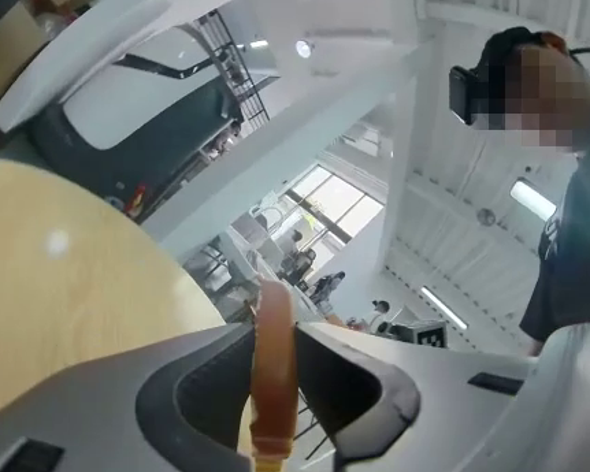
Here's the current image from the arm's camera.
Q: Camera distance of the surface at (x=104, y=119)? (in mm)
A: 641
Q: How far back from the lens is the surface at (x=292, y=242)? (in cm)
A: 419.6
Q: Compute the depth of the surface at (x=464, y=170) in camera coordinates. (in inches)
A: 70.5
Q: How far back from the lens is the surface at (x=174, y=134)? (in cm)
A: 90.7
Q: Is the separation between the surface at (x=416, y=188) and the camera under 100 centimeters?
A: no
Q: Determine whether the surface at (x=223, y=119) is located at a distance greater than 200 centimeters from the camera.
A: no
